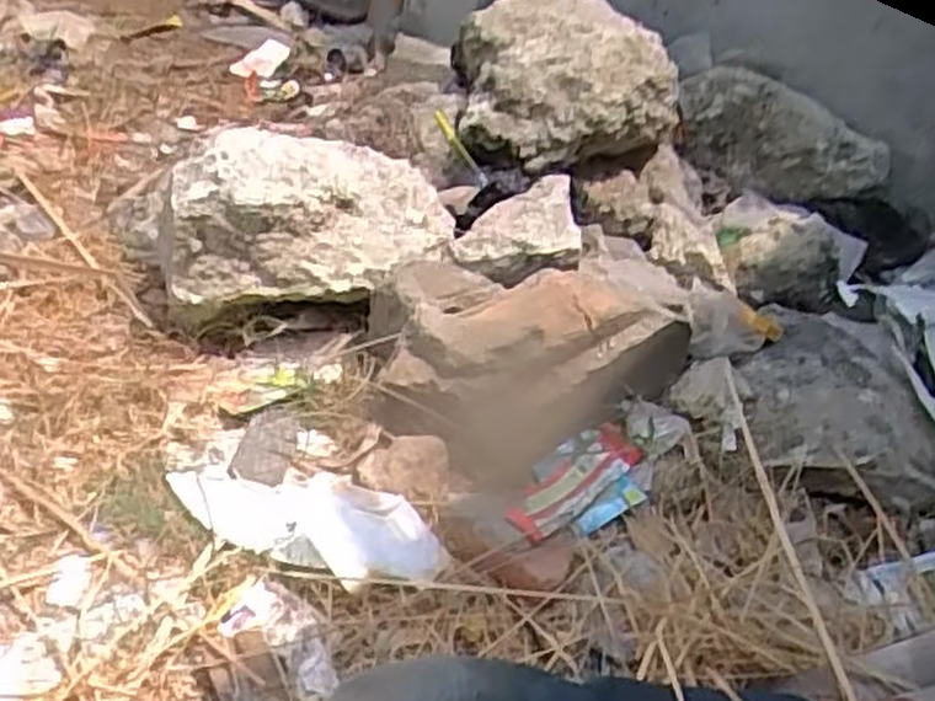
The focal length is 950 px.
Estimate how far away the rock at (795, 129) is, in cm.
156.6
